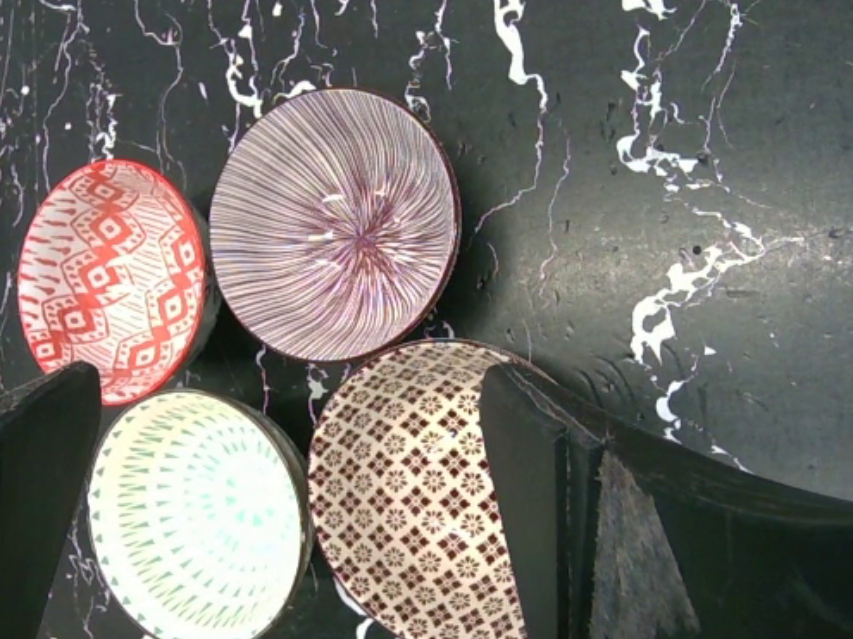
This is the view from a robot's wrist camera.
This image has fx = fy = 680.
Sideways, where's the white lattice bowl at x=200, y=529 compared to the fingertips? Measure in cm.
5.5 cm to the left

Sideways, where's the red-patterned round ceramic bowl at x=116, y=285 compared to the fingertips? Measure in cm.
10.6 cm to the left

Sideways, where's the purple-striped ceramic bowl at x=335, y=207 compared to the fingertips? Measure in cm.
1.5 cm to the right

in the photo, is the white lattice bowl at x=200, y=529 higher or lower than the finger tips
lower

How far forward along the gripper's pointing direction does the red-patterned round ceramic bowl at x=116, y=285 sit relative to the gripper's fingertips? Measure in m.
approximately 0.165 m

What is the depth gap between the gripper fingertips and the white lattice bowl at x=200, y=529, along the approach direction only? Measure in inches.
approximately 1.9 in

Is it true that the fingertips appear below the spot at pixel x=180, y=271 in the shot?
yes

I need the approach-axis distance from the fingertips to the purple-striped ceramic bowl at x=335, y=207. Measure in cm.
approximately 15.5 cm

